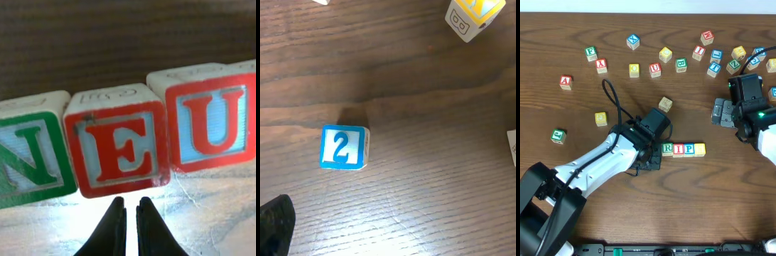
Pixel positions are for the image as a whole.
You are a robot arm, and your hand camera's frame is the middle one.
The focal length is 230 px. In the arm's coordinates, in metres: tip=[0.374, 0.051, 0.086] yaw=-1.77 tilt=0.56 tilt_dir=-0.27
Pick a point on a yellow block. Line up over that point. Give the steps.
Yellow block: pixel (475, 13)
Where the gripper would land: (400, 185)
Gap right in the picture ≈ 0.054 m
Gap up in the picture ≈ 0.129 m
Picture right, in the arm's axes = (cos(yaw), sin(yaw)) = (cos(-1.77), sin(-1.77)) = (-0.198, -0.980)
Picture up, in the arm's axes = (-sin(yaw), cos(yaw)) = (0.980, -0.198)
Move = gap right * picture right + gap up * picture up = 0.054 * (-0.198, -0.980) + 0.129 * (0.980, -0.198) = (0.116, -0.078) m
Target = tip + move = (0.374, 0.051) + (0.116, -0.078) = (0.490, -0.027) m
Length of the move = sqrt(0.116^2 + (-0.078)^2) = 0.140 m
Lined up already (within 0.02 m)? 0.140 >= 0.02, so no
